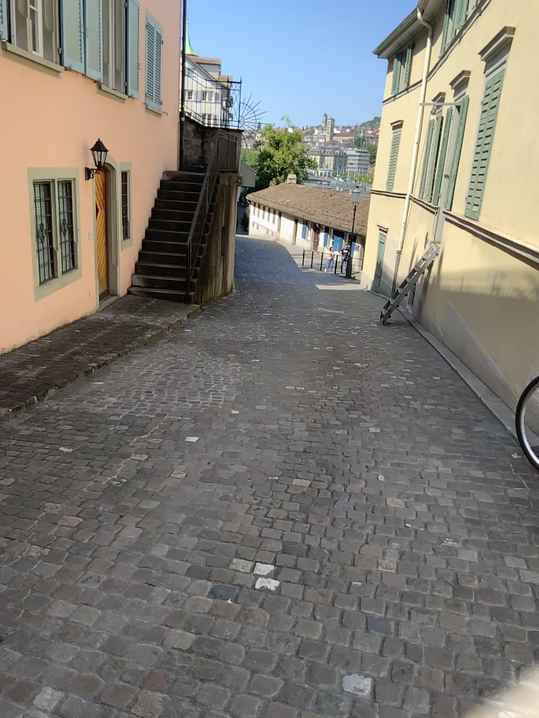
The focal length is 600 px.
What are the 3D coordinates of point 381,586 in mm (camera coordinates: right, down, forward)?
(461, 952, 2492)

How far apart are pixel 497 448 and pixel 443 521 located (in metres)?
1.19

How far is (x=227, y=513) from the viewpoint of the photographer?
10.00 feet

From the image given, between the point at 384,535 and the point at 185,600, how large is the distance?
104cm

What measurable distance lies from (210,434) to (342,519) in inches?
53.5

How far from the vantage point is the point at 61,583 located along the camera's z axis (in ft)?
7.88

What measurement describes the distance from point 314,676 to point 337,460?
6.11 feet

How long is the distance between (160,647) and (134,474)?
149 centimetres

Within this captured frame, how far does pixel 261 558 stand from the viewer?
8.71 ft

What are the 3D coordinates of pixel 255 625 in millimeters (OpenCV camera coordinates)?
(-56, 992, 2215)

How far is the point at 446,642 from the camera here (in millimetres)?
2182

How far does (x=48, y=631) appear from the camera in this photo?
7.00 ft

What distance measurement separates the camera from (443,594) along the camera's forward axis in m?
2.45

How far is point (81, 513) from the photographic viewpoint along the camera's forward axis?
2975 mm

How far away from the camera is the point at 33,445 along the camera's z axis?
3799 millimetres

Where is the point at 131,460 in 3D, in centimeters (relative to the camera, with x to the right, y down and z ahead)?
(-85, 63, 367)

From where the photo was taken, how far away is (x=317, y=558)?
8.78 feet
